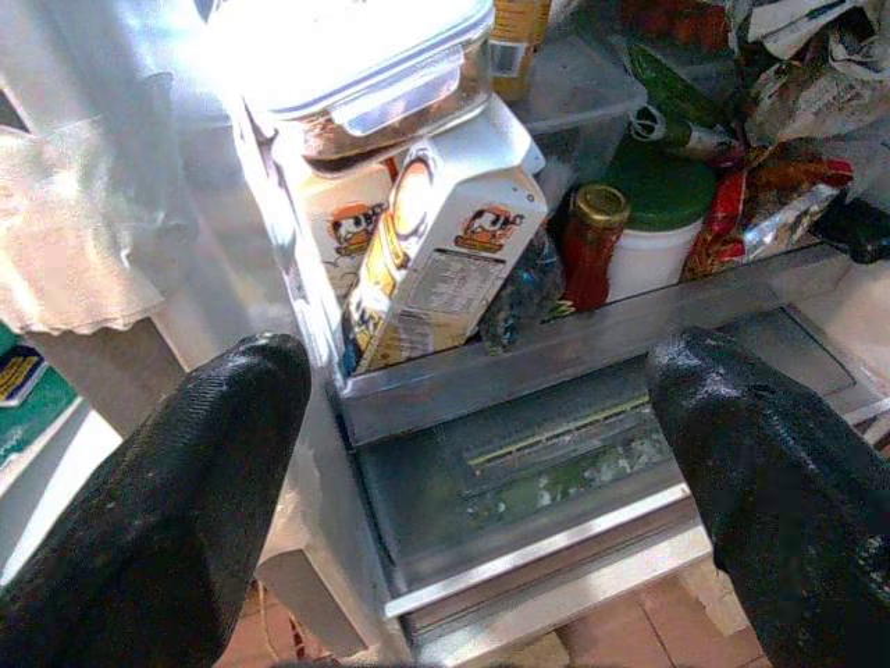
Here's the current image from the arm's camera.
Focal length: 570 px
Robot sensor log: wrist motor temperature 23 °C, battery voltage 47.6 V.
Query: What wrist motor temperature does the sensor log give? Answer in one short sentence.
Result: The wrist motor temperature is 23 °C.
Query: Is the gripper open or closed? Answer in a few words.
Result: It is open.
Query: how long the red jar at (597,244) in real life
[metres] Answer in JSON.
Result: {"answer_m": 0.093}
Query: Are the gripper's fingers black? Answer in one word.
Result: Yes
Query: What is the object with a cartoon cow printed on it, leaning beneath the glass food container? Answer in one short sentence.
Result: It is a milk carton.
